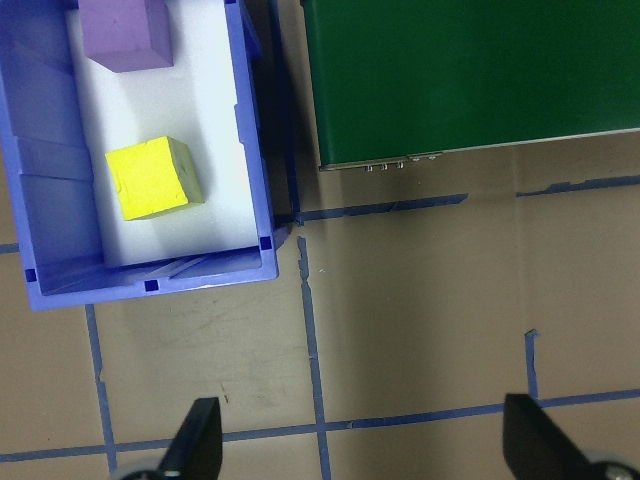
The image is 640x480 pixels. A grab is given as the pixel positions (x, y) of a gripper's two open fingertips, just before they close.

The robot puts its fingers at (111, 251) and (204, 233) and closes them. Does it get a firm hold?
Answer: No

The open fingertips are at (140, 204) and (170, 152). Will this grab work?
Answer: No

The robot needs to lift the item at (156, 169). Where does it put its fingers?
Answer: [[134, 221], [175, 134]]

